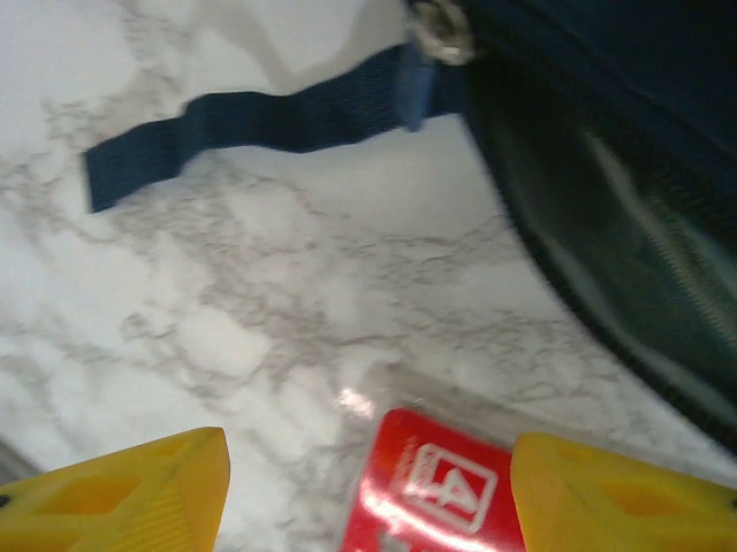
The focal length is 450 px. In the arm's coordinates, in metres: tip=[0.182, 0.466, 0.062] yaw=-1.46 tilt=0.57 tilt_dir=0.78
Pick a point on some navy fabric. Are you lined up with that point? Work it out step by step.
Navy fabric: at (349, 108)
Spot straight below the gripper: (428, 402)
Gap right in the image: about -0.023 m
Gap up in the image: about 0.089 m
Image right, in the arm's axes = (cos(yaw), sin(yaw)) = (cos(-1.46), sin(-1.46)) = (0.111, -0.994)
Image up, in the arm's axes = (-sin(yaw), cos(yaw)) = (0.994, 0.111)
Move = gap right * image right + gap up * image up = -0.023 * (0.111, -0.994) + 0.089 * (0.994, 0.111) = (0.086, 0.033) m
Goal = tip + move = (0.182, 0.466) + (0.086, 0.033) = (0.268, 0.499) m
Distance to move = sqrt(0.086^2 + 0.033^2) = 0.092 m
Lined up (within 0.02 m)? 0.092 >= 0.02, so no
